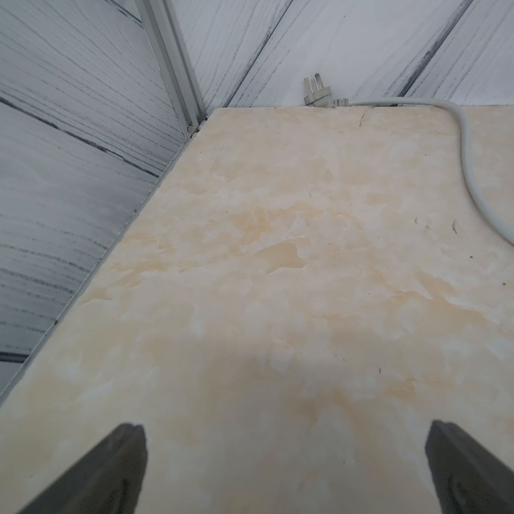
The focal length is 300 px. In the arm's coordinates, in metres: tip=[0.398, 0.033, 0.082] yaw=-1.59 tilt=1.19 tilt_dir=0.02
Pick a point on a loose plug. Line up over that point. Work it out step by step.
Loose plug: at (316, 93)
Where the gripper would land: (286, 459)
Gap right in the image ≈ 0.050 m
Gap up in the image ≈ 0.339 m
Image right, in the arm's axes = (cos(yaw), sin(yaw)) = (cos(-1.59), sin(-1.59)) = (-0.019, -1.000)
Image up, in the arm's axes = (-sin(yaw), cos(yaw)) = (1.000, -0.019)
Move = gap right · image right + gap up · image up = 0.050 · (-0.019, -1.000) + 0.339 · (1.000, -0.019) = (0.338, -0.056) m
Goal = tip + move = (0.398, 0.033) + (0.338, -0.056) = (0.736, -0.023) m
Length of the move = √(0.338² + (-0.056)²) = 0.343 m
Already lined up (within 0.02 m)? 0.343 ≥ 0.02, so no
